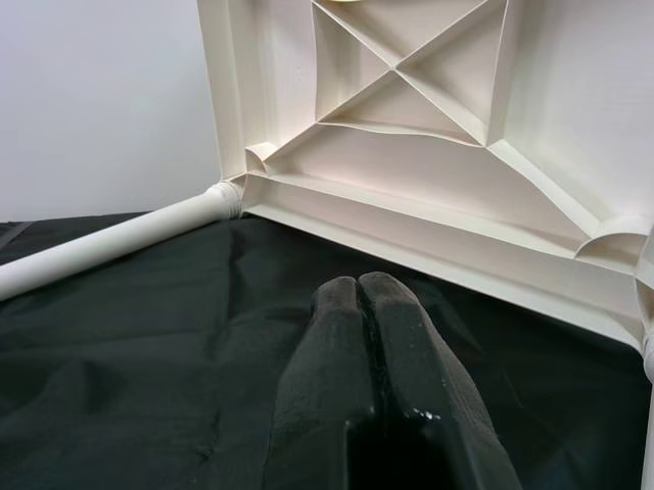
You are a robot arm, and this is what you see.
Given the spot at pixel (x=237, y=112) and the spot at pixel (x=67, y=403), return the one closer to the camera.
the spot at pixel (x=67, y=403)
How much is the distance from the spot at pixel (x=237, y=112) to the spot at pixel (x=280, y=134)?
56 millimetres
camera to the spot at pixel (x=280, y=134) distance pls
448 millimetres
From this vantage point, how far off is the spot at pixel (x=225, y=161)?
496 millimetres
